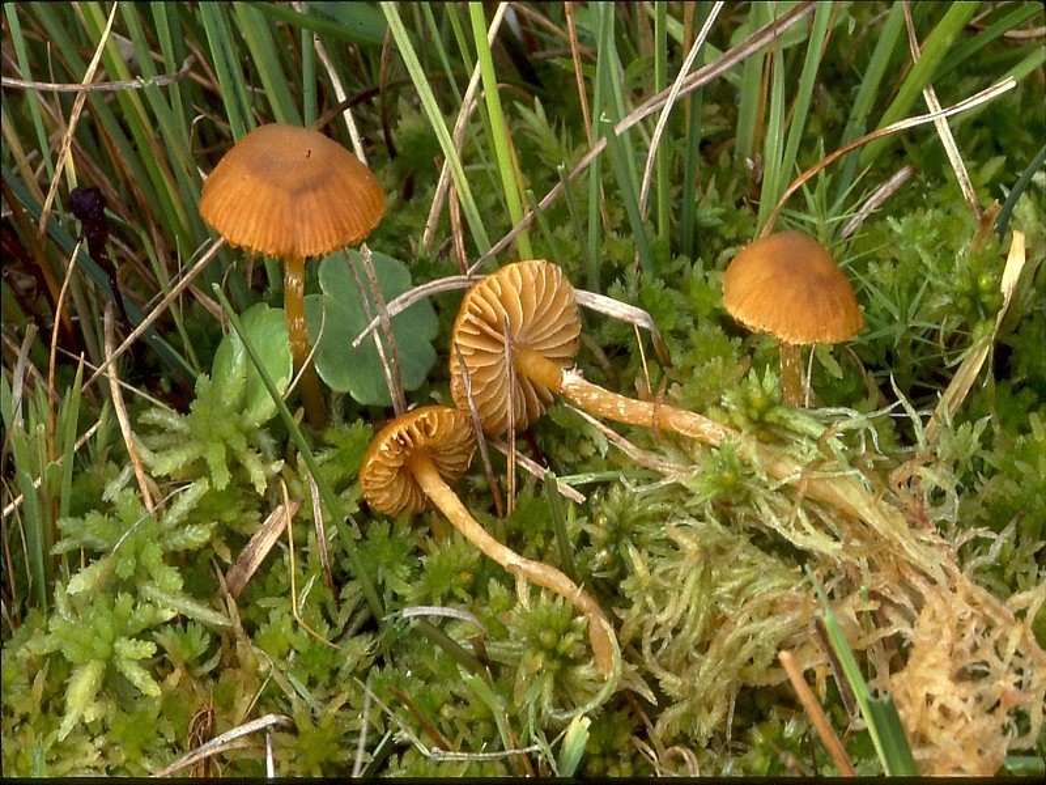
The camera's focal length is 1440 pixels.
Estimate the distance from the camera to the tall mushroom at column 544, row 363. Approximately 0.188 meters
What's the z-distance of the green grass blade at column 309, row 462 from the camera? Approximately 0.165 meters
Can you measure the green grass blade at column 309, row 462 to the tall mushroom at column 544, row 363? Approximately 0.038 meters
Give me the range from the camera to the small mushroom at column 292, row 215. Approximately 0.168 meters
How far is the curved mushroom stem at column 714, row 435 located from the small mushroom at column 292, row 215? Approximately 0.058 meters
What is the distance between the spot at column 226, row 610 and the spot at column 935, row 281, measured point to point? Approximately 0.101 meters
From the spot at column 709, row 240, how far is the spot at column 307, row 618? Approximately 0.077 meters
